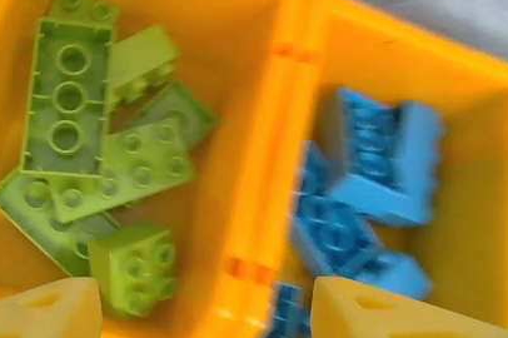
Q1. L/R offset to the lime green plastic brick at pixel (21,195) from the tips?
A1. Maybe 82 mm left.

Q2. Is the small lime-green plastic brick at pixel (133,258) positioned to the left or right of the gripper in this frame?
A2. The answer is left.

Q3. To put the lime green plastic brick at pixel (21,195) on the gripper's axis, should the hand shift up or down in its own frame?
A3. In the end effector's frame, the vertical direction toward the lime green plastic brick at pixel (21,195) is down.

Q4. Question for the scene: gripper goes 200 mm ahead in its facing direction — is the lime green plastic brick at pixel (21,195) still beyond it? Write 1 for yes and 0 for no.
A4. 0

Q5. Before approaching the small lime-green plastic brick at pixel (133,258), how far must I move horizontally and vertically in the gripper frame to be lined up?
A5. It's 29 mm left and 67 mm down in the gripper's frame.

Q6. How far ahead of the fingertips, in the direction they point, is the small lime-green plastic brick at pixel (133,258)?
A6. Estimated 90 mm.

